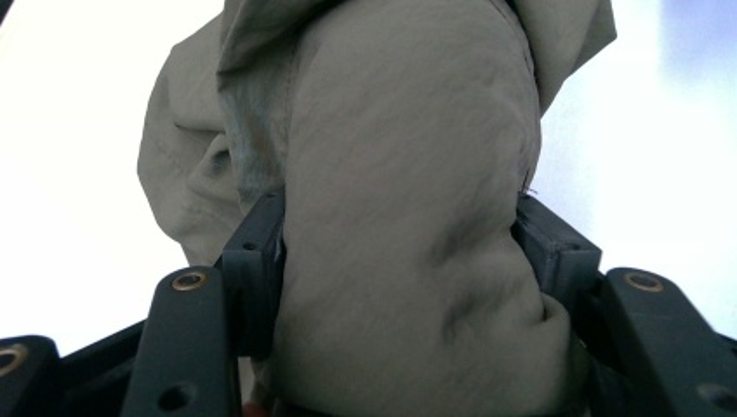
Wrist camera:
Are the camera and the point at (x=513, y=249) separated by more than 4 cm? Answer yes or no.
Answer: Yes.
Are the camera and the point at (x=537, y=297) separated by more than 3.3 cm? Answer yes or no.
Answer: Yes.
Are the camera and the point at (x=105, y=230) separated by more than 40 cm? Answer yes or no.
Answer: No.
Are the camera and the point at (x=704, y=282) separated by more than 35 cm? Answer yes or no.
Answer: No.
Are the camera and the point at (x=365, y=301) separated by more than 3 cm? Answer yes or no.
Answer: Yes.
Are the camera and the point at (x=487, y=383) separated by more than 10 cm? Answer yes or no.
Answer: No.
